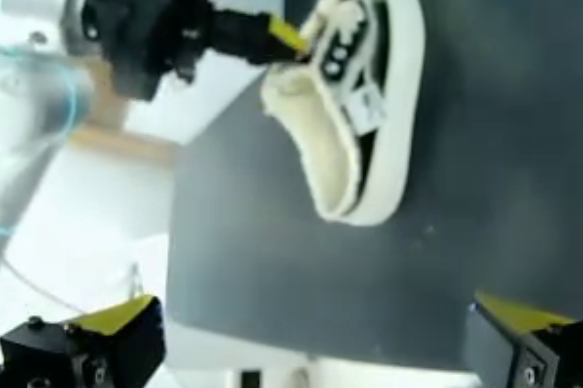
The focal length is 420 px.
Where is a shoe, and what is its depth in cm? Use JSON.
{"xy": [344, 104], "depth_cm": 32.5}
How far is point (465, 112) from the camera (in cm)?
31.3
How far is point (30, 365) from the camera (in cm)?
6.3
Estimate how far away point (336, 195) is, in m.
0.347
